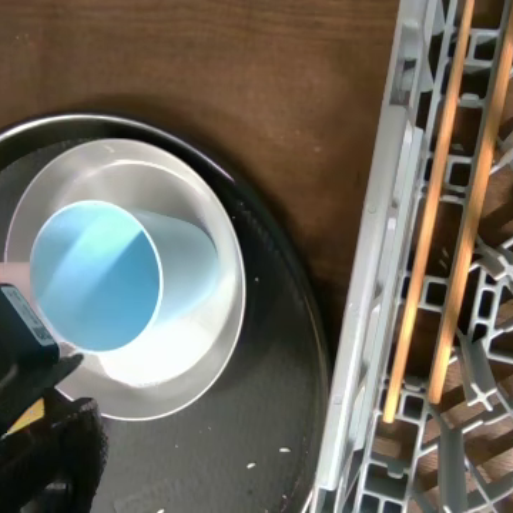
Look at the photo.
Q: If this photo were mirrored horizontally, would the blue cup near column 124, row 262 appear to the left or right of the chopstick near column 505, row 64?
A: right
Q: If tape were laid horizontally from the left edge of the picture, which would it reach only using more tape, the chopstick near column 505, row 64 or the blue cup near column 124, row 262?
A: the chopstick
